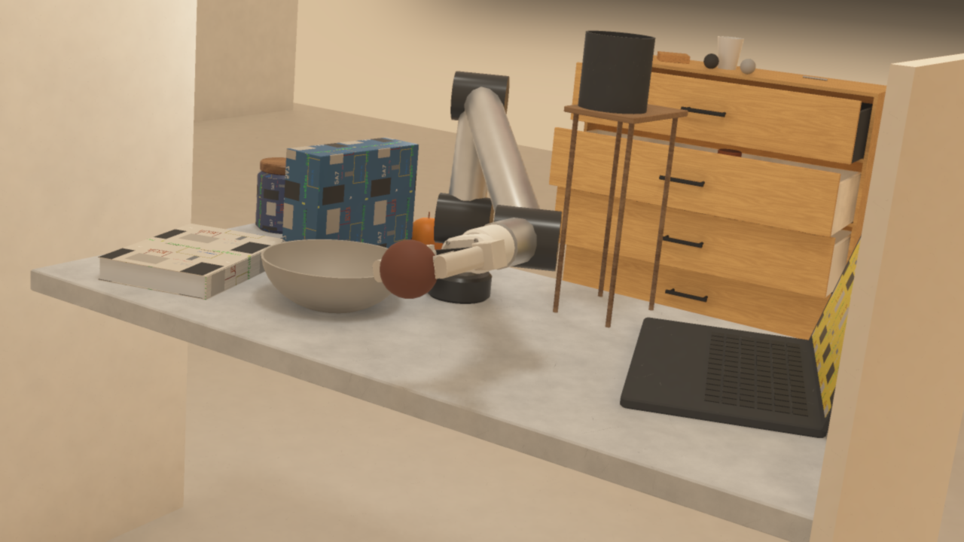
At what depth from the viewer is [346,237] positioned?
1.768 metres

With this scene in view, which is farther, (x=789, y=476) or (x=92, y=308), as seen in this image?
(x=92, y=308)

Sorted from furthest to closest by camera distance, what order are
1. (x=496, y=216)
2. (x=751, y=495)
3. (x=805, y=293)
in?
1. (x=805, y=293)
2. (x=496, y=216)
3. (x=751, y=495)

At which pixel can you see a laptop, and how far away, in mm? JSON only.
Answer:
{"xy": [742, 370], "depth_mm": 1479}

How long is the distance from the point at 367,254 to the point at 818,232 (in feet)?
5.091

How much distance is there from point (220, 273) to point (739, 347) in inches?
26.46

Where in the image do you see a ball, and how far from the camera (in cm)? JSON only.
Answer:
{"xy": [408, 269], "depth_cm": 117.5}

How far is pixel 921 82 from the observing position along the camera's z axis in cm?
103.6

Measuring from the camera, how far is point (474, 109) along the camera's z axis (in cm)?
166.1

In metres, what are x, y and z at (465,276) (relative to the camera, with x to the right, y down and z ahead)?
(-0.023, 0.008, 1.692)

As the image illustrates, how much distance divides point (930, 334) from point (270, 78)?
20.514 ft

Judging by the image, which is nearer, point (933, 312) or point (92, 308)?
point (933, 312)

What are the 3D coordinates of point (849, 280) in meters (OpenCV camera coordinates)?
(0.447, 0.011, 1.528)

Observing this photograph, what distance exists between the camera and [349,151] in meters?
1.742

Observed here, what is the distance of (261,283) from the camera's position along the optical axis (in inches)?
66.99

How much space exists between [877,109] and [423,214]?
7.602ft

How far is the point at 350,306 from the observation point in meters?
1.572

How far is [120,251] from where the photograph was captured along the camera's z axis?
1.680 meters

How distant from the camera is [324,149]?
174.2 cm
